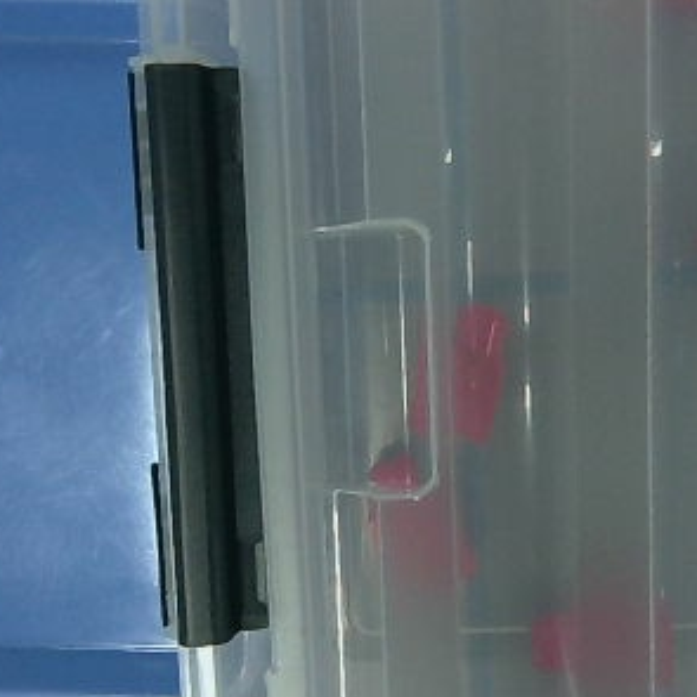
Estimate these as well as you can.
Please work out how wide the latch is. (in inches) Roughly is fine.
~1in
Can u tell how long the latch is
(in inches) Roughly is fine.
~7in
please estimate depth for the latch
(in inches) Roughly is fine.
~13in
